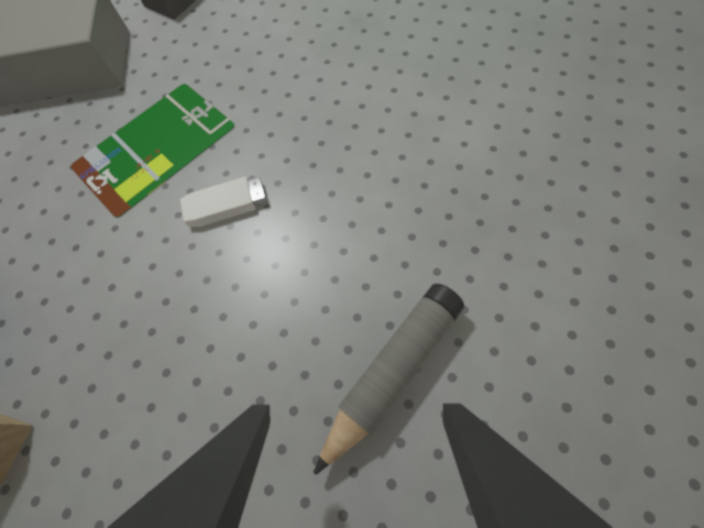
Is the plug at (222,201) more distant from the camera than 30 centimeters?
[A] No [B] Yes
[A] No
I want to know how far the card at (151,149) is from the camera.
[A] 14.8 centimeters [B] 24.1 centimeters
[B] 24.1 centimeters
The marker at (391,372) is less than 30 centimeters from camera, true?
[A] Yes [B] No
[A] Yes
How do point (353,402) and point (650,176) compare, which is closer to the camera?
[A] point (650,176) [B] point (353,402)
[B] point (353,402)
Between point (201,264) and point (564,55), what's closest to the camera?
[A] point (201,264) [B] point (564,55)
[A] point (201,264)
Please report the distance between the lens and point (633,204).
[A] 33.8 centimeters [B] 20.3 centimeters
[B] 20.3 centimeters
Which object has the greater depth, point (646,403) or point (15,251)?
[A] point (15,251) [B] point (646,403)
[A] point (15,251)
